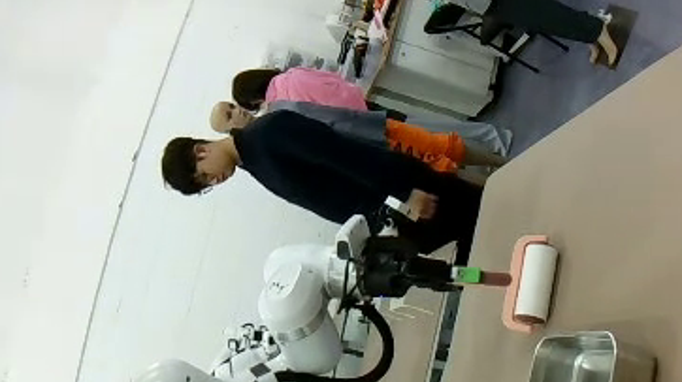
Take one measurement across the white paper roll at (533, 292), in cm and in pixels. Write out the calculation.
Real size ≈ 10.8 cm
Opposite edges: (529, 322), (542, 242)
Apparent size = √((542 - 529)² + (322 - 242)²) = 81 px
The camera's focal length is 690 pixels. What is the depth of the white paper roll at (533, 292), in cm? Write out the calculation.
Distance = focal length · real size / apparent size = 690 · 10.8 / 81 = 92.0 cm
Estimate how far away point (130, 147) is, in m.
5.066
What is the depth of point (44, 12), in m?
4.849
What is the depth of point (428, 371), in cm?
206.6
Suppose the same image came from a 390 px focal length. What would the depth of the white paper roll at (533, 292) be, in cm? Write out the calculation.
Distance = focal length · real size / apparent size = 390 · 10.8 / 81 = 52.0 cm
